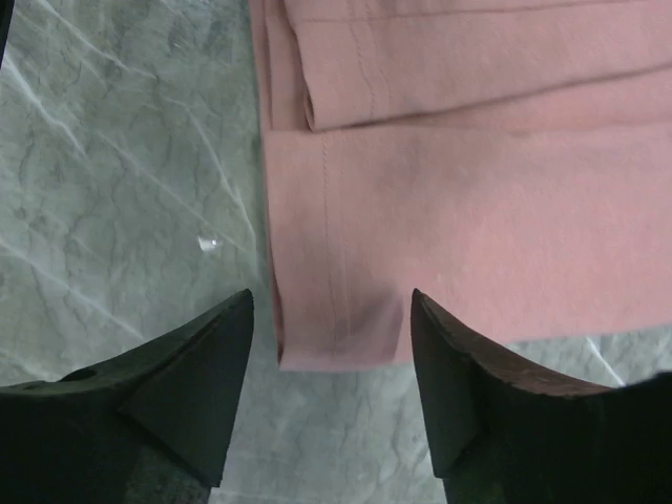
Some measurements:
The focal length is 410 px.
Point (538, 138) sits 6 inches from the camera.
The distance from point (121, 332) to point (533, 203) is 7 inches.
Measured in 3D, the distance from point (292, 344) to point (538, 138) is 5 inches.
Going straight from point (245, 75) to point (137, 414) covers 4 inches.
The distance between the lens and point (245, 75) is 5 inches.
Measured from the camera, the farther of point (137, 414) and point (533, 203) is point (533, 203).
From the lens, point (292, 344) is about 6 inches away.
